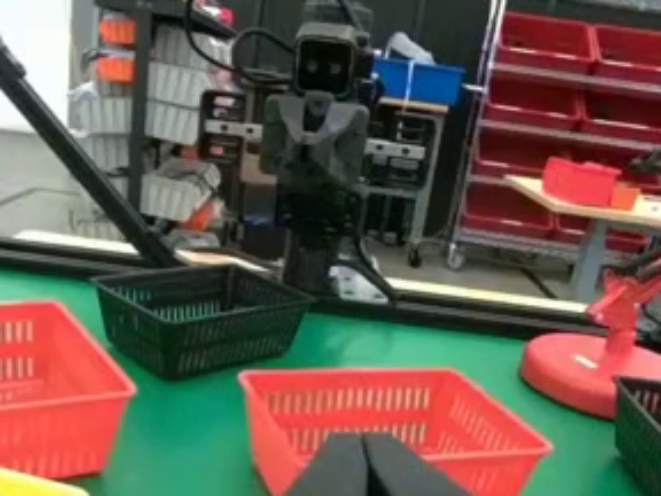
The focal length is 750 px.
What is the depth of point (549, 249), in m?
3.823
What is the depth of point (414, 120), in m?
3.758
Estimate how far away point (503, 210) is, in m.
3.912
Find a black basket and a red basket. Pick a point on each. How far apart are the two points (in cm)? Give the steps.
Black basket: at (214, 327), depth ~ 54.8 cm
Red basket: at (24, 386), depth ~ 49.8 cm
Difference across the image ~ 13.0 cm
Depth difference = 54.8 - 49.8 = 5.0 cm
Straight-line distance = sqrt(difference across the image**2 + depth difference**2) = sqrt(13.0**2 + 5.0**2) = 13.9 cm
